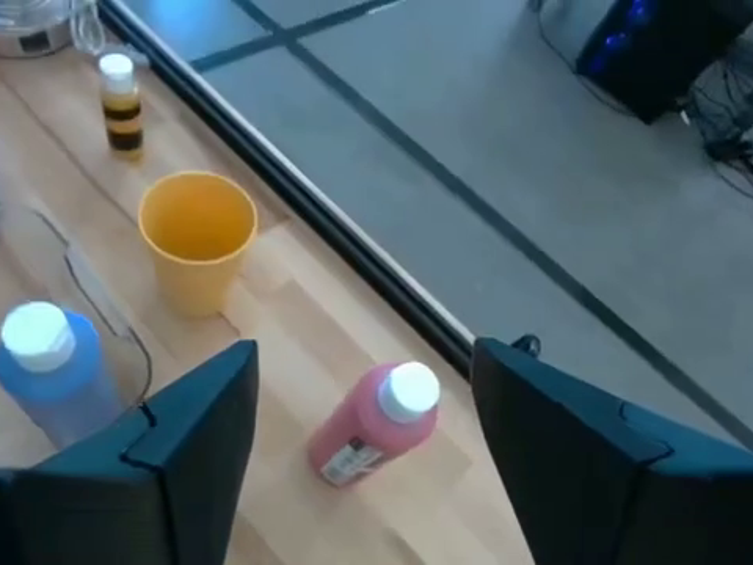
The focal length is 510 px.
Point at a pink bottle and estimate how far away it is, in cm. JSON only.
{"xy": [375, 422], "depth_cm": 27.5}
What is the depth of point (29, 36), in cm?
52.3
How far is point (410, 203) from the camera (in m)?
1.746
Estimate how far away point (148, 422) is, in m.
0.067
